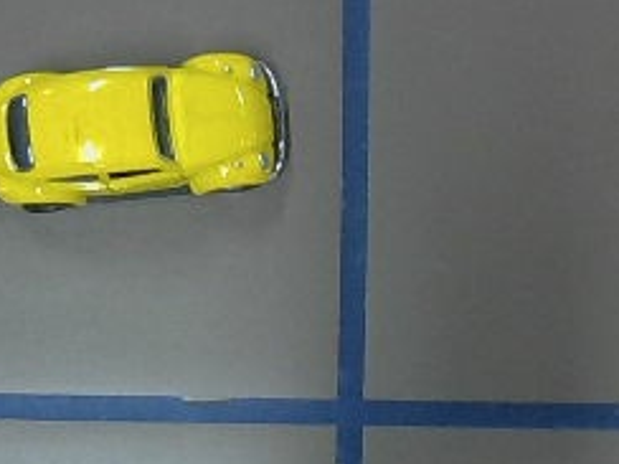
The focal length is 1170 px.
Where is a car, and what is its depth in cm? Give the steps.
Location: (128, 133)
Edge pixels: (121, 67), (135, 193)
Apparent size = √((135 - 121)² + (193 - 67)²) = 127 px
True size ≈ 4.3 cm
Distance from the camera = focal length × true size / apparent size = 1170 × 4.3 / 127 = 39.6 cm
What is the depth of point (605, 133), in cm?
43.4
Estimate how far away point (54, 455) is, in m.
0.440
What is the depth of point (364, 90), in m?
0.432
